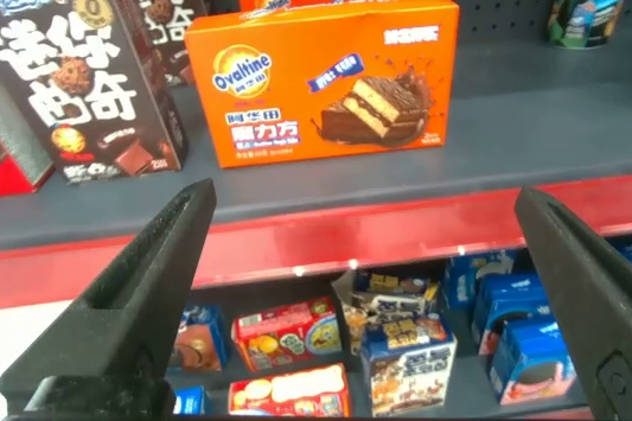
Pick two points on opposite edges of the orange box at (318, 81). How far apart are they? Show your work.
Physical size ≈ 17.5 cm
Edges: (201, 93), (452, 68)
Size in pixels = √((452 − 201)² + (93 − 68)²) = 252 px
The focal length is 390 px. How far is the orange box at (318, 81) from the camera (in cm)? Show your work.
Depth = focal length × physical size ÷ size in pixels = 390 × 17.5 ÷ 252 = 27.1 cm
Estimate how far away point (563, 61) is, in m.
0.433
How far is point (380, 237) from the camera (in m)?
0.268
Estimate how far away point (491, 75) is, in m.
0.417
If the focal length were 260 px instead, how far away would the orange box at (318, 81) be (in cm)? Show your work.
Depth = focal length × physical size ÷ size in pixels = 260 × 17.5 ÷ 252 = 18.1 cm
